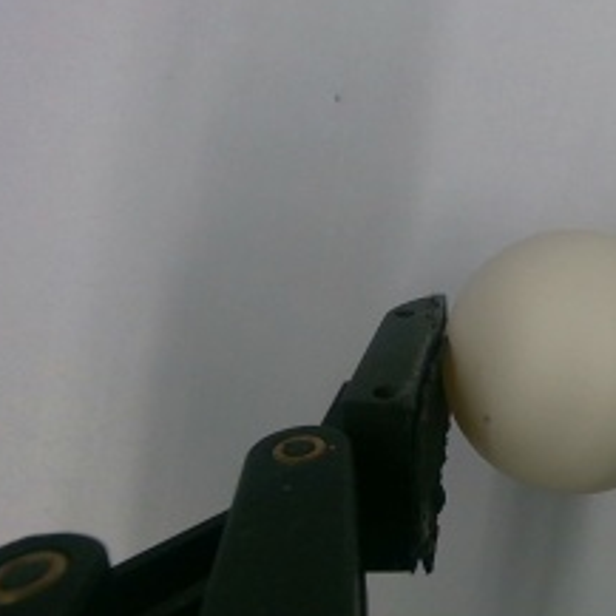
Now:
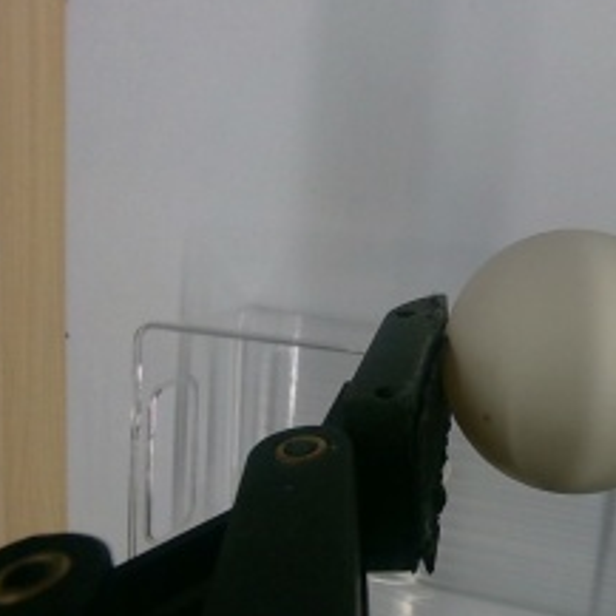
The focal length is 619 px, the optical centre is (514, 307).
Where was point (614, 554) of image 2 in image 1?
out of view
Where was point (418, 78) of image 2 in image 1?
[222, 246]
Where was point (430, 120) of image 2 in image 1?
[242, 336]
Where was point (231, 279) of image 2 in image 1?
out of view
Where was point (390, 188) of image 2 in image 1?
[149, 471]
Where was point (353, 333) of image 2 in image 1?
out of view
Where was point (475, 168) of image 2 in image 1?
hidden
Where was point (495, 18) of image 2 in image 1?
[392, 140]
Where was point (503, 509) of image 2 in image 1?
out of view
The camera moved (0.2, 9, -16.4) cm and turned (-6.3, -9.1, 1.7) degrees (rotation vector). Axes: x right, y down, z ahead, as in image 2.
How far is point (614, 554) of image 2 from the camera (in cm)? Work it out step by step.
In image 1: out of view, so can't triangulate
Depth ≈ 33.8 cm
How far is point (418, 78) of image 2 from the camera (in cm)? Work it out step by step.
In image 1: (222, 246)
Lens distortion: small
With the camera's turn undone = (222, 246) rotated by (6.3, 9.1, -1.7) degrees = (329, 189)
Parallax in y = 189 − 78 = 111 px
Pixels from centre = 189 − 307 = -118 px
Depth = (focal length × move down − pixels from centre × move ahead) / parallax = (619 × 9 − (-118) × (-16.4)) / 111 = (5571 − 1935.2) / 111 = 3635.8 / 111 = 32.8 cm
